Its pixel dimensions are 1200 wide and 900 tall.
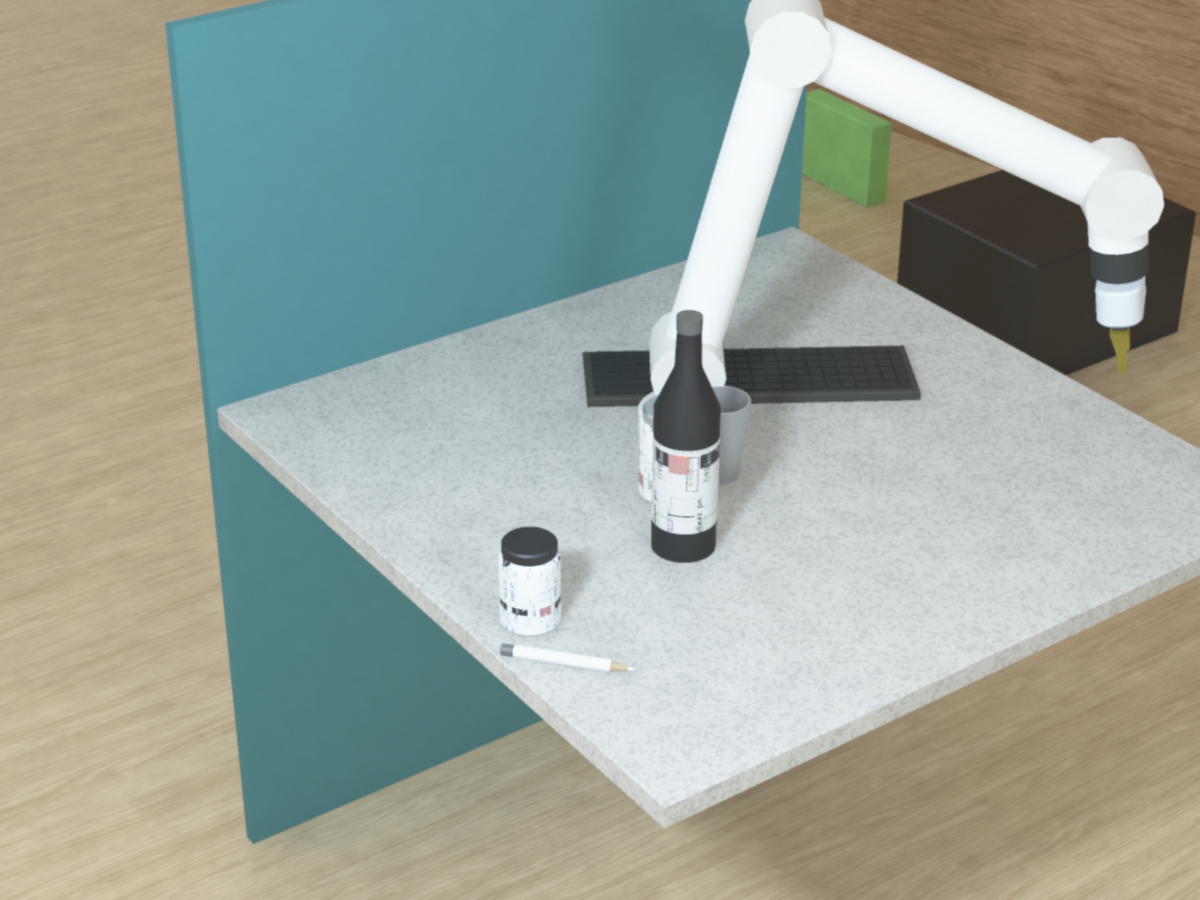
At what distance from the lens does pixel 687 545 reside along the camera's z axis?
253.6cm

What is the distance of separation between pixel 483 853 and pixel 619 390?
771mm

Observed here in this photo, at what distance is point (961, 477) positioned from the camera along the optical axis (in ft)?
8.902

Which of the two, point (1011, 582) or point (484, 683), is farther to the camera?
point (484, 683)

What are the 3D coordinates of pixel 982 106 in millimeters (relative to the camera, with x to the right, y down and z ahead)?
(444, -399, 2567)

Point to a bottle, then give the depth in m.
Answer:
(685, 452), 2.472 m

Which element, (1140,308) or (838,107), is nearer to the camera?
(1140,308)

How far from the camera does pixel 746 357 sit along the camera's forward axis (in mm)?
2946

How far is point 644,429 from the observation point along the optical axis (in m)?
2.611

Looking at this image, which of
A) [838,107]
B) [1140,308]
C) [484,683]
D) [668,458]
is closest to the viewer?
[668,458]

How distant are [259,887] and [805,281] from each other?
116.3 centimetres

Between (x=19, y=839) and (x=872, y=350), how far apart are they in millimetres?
1425

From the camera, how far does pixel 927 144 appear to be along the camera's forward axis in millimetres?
5454

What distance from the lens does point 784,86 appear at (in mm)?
2517

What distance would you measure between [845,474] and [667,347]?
26.9cm

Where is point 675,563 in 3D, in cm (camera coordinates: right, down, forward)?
(8.7, 13.1, 254.8)

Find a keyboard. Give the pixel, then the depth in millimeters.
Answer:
(768, 375), 2899 millimeters

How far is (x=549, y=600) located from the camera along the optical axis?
7.879ft

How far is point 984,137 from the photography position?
257.3cm
